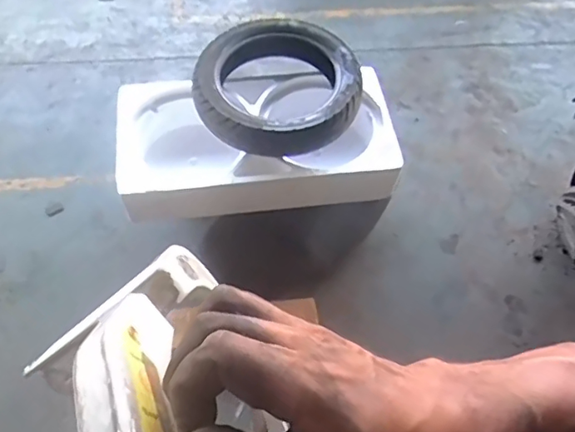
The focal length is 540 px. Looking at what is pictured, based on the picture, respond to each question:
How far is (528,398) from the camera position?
26.5 centimetres

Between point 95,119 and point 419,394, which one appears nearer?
point 419,394

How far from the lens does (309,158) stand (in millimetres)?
1538

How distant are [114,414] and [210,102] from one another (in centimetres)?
115.6

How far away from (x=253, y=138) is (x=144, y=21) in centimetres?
117.7

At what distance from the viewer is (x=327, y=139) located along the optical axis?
4.396ft

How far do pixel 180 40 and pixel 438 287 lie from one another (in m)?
1.399

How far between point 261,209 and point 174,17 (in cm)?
120.6

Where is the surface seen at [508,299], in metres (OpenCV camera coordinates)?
(0.623, 0.237, 1.555)

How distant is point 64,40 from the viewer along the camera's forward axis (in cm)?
212.4

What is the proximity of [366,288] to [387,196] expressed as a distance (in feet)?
1.021

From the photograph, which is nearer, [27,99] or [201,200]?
[201,200]

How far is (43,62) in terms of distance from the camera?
204.2 centimetres

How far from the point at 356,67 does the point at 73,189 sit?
3.197 ft

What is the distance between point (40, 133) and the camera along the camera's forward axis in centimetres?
193.0

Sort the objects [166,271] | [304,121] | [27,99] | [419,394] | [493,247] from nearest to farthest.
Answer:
[419,394], [166,271], [304,121], [493,247], [27,99]

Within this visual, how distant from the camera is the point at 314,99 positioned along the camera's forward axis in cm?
146.2

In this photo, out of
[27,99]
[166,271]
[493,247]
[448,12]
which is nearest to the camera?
[166,271]

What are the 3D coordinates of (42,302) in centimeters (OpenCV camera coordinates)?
(-73.4, 25.9, 158.6)

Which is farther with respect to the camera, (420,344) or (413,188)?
(413,188)

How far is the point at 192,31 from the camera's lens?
87.79 inches

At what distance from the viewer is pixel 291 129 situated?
1.312 m

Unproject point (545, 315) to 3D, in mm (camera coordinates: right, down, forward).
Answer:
(714, 276, 1526)
